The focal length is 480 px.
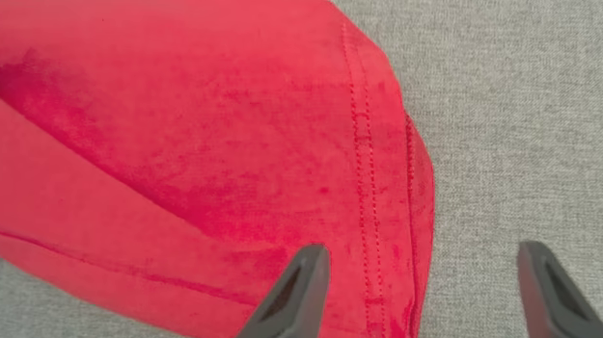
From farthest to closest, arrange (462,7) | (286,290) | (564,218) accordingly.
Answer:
1. (462,7)
2. (564,218)
3. (286,290)

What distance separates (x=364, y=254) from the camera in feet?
0.543

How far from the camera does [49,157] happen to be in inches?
6.53

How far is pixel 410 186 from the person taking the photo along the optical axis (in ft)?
0.549

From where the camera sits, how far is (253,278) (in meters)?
0.155

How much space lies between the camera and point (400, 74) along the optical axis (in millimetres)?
196

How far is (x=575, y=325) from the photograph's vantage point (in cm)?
7.1

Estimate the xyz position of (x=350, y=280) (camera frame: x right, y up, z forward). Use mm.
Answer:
(17, -39, 165)

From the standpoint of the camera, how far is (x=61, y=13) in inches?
7.41

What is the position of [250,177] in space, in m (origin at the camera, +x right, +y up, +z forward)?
(-0.017, -0.003, 0.169)

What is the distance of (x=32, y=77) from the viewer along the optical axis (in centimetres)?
18.2

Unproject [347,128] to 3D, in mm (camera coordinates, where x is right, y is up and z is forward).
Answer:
(16, 14, 165)

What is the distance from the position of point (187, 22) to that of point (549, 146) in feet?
0.459

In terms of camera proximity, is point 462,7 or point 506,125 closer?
point 506,125

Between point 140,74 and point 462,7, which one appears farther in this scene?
point 462,7

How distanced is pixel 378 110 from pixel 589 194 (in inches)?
3.34

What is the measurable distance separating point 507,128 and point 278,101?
0.087 metres

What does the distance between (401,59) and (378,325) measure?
10.9 cm

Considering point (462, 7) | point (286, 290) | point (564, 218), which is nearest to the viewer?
point (286, 290)

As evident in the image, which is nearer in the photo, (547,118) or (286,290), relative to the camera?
(286,290)

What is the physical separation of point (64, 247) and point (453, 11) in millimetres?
169

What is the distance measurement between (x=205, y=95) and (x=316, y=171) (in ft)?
0.144

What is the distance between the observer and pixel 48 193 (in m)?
0.162
